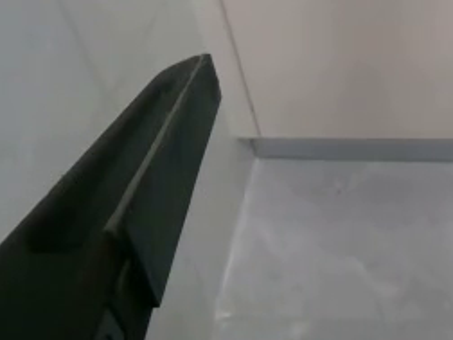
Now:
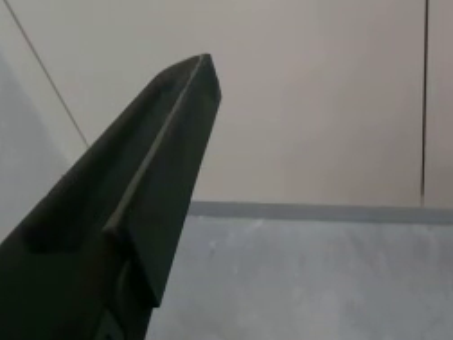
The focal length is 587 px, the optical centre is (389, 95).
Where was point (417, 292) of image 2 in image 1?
out of view
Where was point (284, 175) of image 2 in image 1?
[420, 109]
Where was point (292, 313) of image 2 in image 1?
[420, 240]
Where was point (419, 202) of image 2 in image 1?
out of view
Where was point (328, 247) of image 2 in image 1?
[443, 184]
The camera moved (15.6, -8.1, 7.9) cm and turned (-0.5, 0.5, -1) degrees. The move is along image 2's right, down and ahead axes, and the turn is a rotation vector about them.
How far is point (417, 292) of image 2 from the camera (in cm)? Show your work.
Match in image 1: out of view, so can't triangulate
Estimated depth ≈ 75.8 cm
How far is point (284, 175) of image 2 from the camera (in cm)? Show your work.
Match in image 1: (420, 109)
Lens distortion: small
Without the rotation = (420, 109) rotated by (0.5, -0.5, 1) degrees = (415, 104)
Parallax in x = 415 - 284 = 131 px
Pixels from centre = 415 - 389 = 26 px
Depth = (focal length · move right - pixels from centre · move ahead) / parallax = (587 · 15.6 - 26 · 7.9) / 131 = (9157.2 - 205.4) / 131 = 8951.8 / 131 = 68.3 cm
